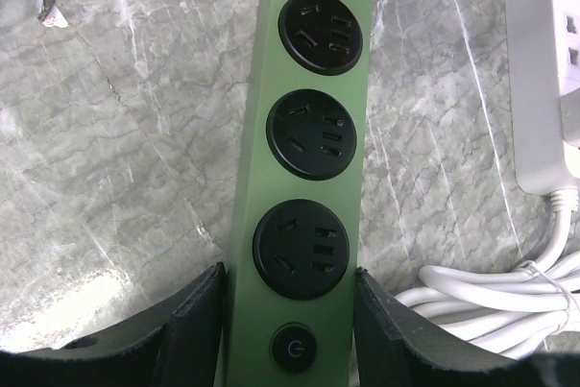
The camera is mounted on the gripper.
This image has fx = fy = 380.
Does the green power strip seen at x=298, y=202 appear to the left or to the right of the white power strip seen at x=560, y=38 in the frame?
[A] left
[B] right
[A] left
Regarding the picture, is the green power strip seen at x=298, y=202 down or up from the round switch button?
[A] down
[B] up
[B] up
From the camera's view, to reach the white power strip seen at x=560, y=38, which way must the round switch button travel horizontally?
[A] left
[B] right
[B] right
